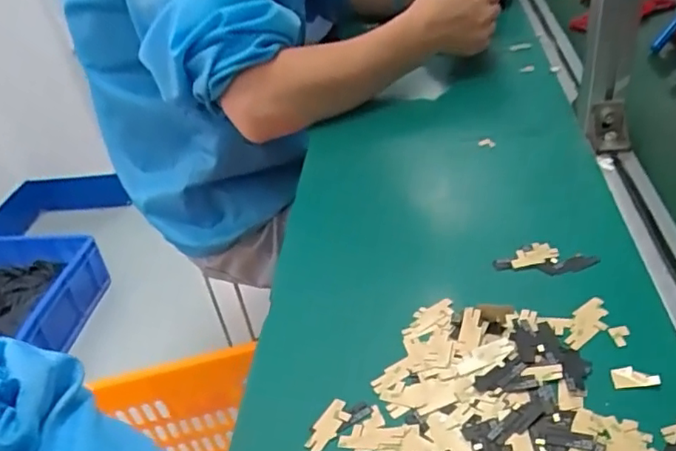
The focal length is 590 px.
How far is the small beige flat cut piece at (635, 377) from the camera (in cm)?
38.7
